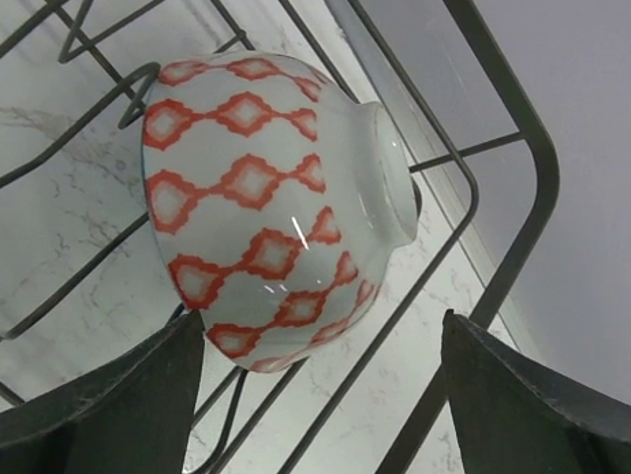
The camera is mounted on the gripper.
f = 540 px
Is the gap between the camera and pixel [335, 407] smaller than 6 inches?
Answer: No
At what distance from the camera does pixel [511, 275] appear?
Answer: 8.2 inches
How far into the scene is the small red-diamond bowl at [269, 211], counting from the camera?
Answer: 5.9 inches
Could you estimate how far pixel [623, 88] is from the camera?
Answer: 11.4 inches
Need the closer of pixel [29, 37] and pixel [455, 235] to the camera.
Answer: Pixel [29, 37]
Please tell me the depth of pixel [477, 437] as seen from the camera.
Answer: 4.4 inches
